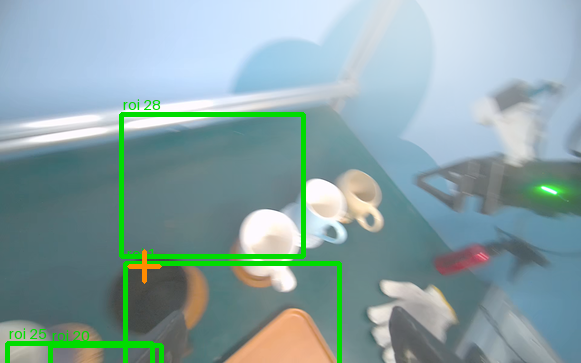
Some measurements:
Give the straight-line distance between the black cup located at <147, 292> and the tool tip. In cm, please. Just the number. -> 32
